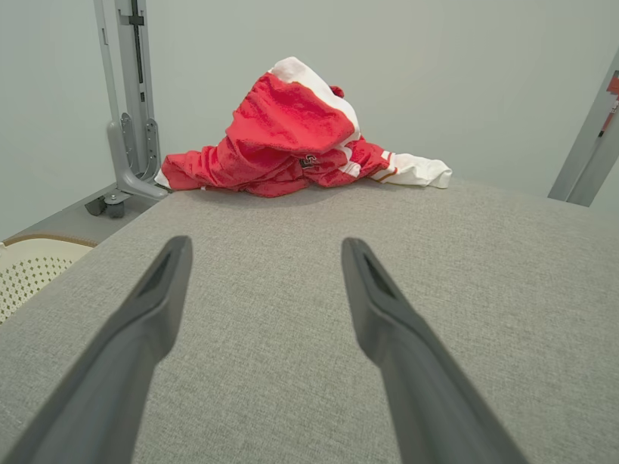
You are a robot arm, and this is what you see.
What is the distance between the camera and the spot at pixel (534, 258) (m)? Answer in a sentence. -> It's 0.353 m away.
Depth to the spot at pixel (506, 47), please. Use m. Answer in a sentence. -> That's 0.689 m.
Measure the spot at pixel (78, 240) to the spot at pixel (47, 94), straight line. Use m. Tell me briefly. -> ~0.336 m
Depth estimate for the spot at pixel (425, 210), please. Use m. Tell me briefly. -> 0.411 m from the camera.
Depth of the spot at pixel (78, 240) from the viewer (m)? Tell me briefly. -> Approximately 0.643 m.
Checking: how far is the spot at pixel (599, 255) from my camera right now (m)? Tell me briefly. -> Approximately 0.373 m.
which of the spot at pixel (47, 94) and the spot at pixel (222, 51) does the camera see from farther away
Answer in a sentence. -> The farther one is the spot at pixel (222, 51).
